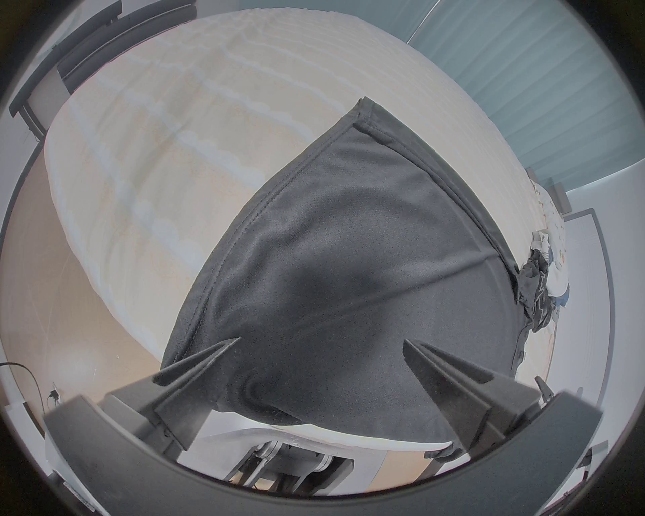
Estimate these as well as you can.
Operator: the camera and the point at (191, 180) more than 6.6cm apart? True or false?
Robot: true
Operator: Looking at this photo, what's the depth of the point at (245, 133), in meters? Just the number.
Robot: 0.134
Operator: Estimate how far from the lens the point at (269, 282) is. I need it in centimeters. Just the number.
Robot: 11.8
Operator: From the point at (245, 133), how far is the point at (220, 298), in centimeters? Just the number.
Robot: 14.7
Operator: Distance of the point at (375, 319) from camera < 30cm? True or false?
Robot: true
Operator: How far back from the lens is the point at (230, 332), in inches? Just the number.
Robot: 4.1
